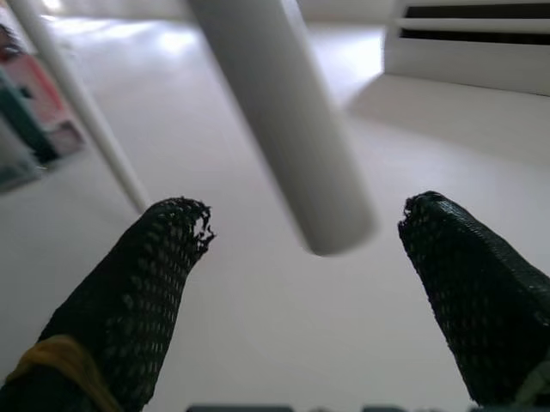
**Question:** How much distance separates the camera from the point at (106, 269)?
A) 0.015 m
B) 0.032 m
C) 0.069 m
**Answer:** C) 0.069 m

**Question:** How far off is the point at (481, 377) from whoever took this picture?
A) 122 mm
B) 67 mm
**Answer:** B) 67 mm

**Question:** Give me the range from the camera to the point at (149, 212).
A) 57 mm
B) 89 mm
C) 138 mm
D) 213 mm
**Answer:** B) 89 mm

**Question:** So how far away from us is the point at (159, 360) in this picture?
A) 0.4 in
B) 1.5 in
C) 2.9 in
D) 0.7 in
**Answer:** C) 2.9 in

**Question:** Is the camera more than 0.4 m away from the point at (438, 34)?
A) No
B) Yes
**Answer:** B) Yes

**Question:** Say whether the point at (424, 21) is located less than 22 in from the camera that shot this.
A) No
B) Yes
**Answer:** A) No

